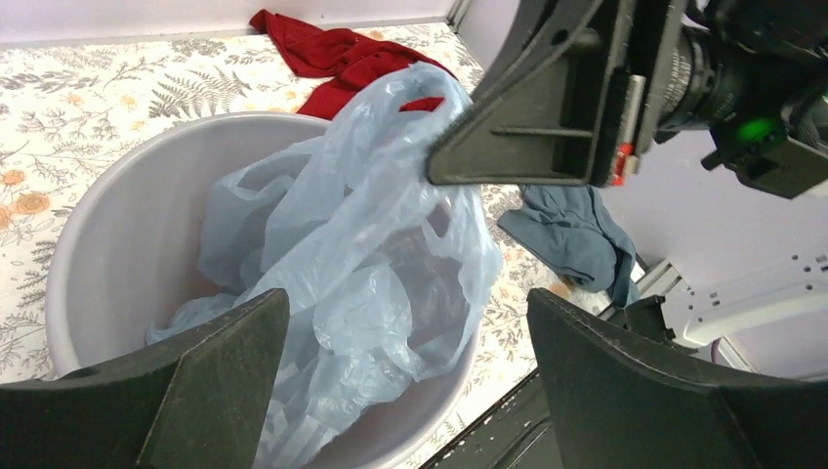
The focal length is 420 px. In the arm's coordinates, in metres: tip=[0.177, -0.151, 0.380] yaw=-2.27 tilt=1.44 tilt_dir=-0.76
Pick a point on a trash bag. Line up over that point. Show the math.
Trash bag: pixel (332, 225)
Where the gripper would land: (344, 359)
Error right in the picture ~ -0.022 m
Error up in the picture ~ 0.048 m
Picture right, in the arm's axes = (cos(yaw), sin(yaw)) = (cos(-2.27), sin(-2.27)) = (-0.644, -0.765)
Picture up, in the arm's axes = (-sin(yaw), cos(yaw)) = (0.765, -0.644)
Move = error right * picture right + error up * picture up = -0.022 * (-0.644, -0.765) + 0.048 * (0.765, -0.644) = (0.051, -0.014) m
New position = tip + move = (0.177, -0.151) + (0.051, -0.014) = (0.228, -0.165) m
Length of the move = sqrt(0.051**2 + (-0.014)**2) = 0.053 m
Lined up to begin with (within 0.02 m)? 0.053 >= 0.02, so no
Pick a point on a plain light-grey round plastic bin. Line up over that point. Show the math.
Plain light-grey round plastic bin: pixel (125, 276)
Where the gripper would land: (344, 359)
Error right in the picture ~ -0.129 m
Error up in the picture ~ 0.055 m
Picture right, in the arm's axes = (cos(yaw), sin(yaw)) = (cos(-2.27), sin(-2.27)) = (-0.644, -0.765)
Picture up, in the arm's axes = (-sin(yaw), cos(yaw)) = (0.765, -0.644)
Move = error right * picture right + error up * picture up = -0.129 * (-0.644, -0.765) + 0.055 * (0.765, -0.644) = (0.125, 0.063) m
New position = tip + move = (0.177, -0.151) + (0.125, 0.063) = (0.302, -0.088) m
Length of the move = sqrt(0.125**2 + 0.063**2) = 0.140 m
Lined up to begin with (within 0.02 m)? 0.140 >= 0.02, so no
